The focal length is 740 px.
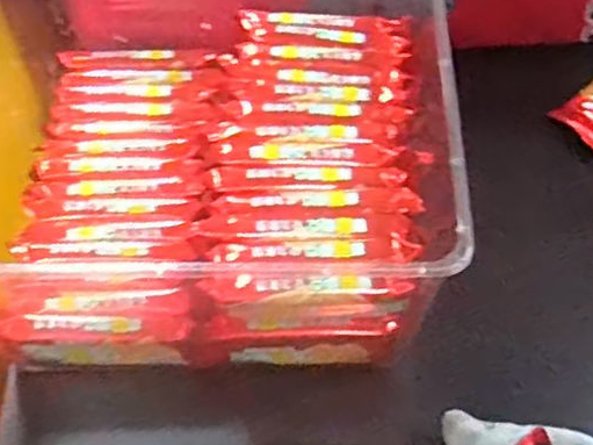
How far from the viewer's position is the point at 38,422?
0.470 metres

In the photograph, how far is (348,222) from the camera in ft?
1.347

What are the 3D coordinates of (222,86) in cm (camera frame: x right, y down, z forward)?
(-4.7, -8.8, 49.6)

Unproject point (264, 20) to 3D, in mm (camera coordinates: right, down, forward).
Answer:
(-21, -139, 523)

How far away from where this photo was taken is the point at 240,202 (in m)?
0.426

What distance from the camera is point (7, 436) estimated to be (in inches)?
18.25

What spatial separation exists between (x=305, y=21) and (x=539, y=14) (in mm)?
245

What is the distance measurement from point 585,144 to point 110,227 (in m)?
0.363

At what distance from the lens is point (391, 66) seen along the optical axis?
1.593ft

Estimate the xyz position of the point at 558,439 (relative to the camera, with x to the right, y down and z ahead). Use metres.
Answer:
(0.134, 0.110, 0.364)

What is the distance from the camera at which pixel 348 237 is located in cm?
40.2

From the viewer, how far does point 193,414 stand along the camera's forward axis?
0.484 meters

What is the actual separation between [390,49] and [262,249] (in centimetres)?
18.4

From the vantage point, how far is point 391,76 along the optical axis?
0.480 metres

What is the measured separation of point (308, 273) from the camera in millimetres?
383
